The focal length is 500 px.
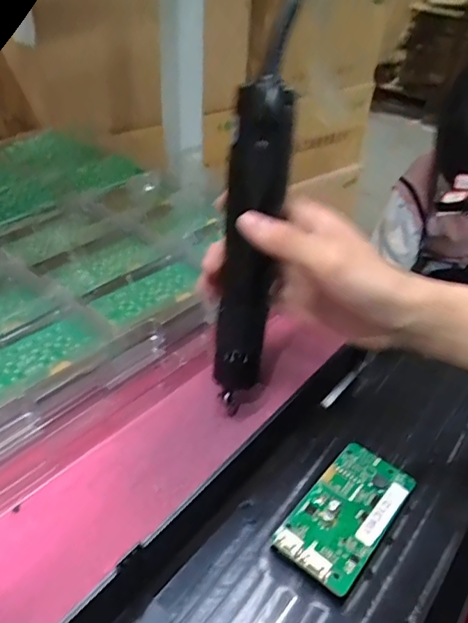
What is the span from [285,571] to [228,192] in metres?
0.223

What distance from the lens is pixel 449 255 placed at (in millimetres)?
1197

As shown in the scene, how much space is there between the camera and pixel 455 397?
15.15 inches

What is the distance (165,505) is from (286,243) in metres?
0.180

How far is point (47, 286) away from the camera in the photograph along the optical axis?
40.8cm

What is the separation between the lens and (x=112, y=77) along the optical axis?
0.988 m

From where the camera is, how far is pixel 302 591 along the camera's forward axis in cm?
26.8

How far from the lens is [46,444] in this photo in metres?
0.323

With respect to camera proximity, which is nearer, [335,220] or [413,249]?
[335,220]

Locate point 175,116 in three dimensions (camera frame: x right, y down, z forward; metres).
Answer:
(-0.077, -0.256, 0.655)

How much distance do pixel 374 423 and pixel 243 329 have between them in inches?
6.32

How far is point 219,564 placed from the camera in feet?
0.917

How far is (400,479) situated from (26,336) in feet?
0.905

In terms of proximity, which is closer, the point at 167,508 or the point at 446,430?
the point at 167,508

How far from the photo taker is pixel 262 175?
294 mm

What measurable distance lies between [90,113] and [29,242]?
0.681 m

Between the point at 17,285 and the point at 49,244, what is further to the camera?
the point at 49,244

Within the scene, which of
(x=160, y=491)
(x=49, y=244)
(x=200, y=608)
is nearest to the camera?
(x=200, y=608)

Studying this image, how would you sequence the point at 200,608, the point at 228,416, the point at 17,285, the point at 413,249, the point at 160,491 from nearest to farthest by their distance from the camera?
the point at 200,608, the point at 160,491, the point at 228,416, the point at 17,285, the point at 413,249

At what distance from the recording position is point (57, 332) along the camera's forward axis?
367 mm

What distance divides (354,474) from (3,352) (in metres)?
0.252

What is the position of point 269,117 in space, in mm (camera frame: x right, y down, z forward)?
(21, -112, 288)

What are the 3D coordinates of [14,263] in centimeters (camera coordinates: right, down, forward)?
(-19.1, -4.2, 43.8)
